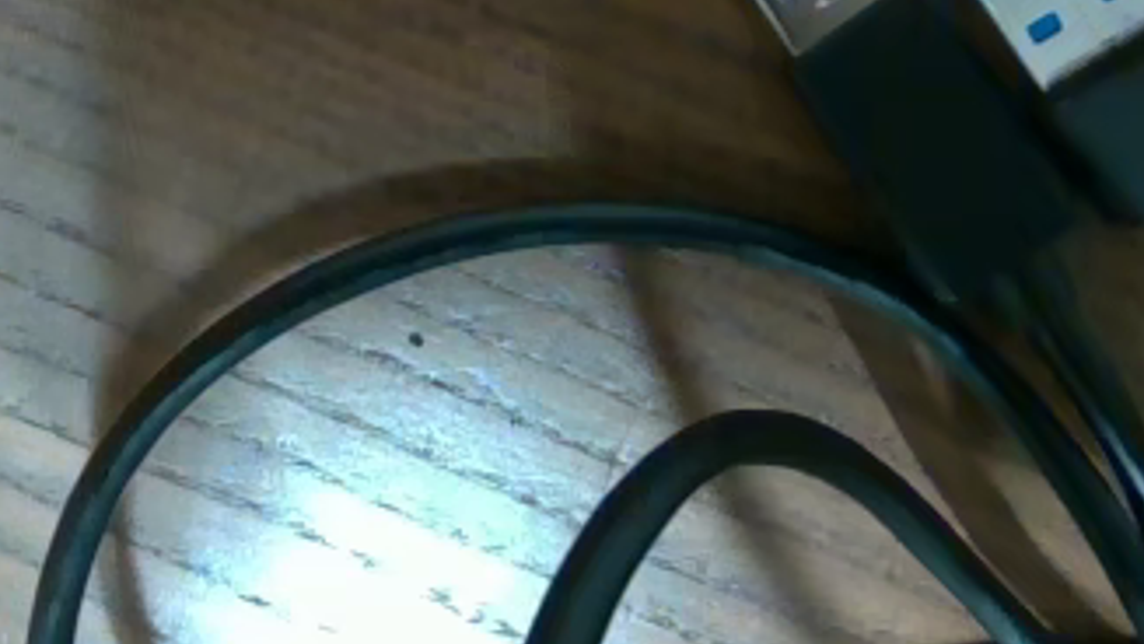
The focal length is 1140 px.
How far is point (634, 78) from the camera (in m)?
0.109
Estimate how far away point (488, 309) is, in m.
0.117
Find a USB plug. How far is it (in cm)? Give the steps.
Location: (921, 113)
Edge pixels: (825, 135), (965, 42)
Span in pixels = sqrt((965 - 825)^2 + (135 - 42)^2) = 168 px
True span ≈ 1.4 cm
Distance = focal length * true span / span in pixels = 1140 * 1.4 / 168 = 9.5 cm
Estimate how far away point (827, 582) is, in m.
0.125
